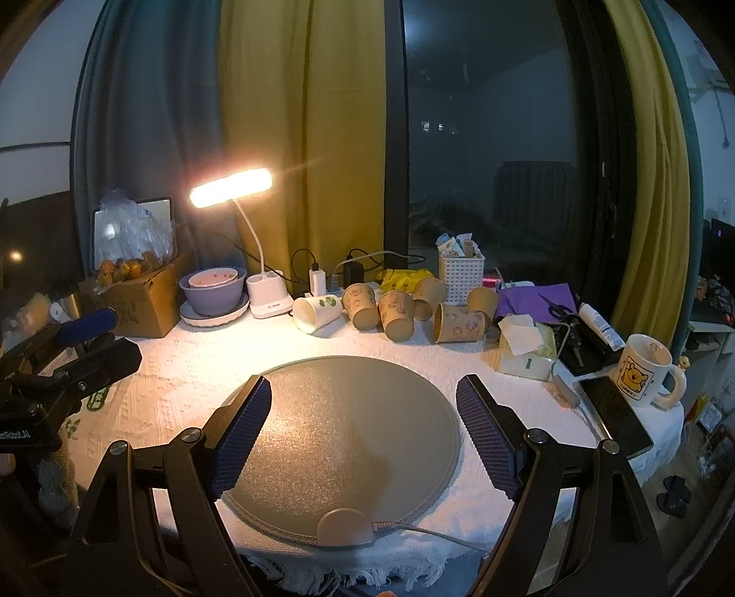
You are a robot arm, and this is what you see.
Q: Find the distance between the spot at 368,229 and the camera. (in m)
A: 0.649
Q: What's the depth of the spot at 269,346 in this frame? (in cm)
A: 49.6
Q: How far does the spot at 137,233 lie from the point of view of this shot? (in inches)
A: 19.1
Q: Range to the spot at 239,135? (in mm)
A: 481
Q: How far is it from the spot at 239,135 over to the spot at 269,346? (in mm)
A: 443
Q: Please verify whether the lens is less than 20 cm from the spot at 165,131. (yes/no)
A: no
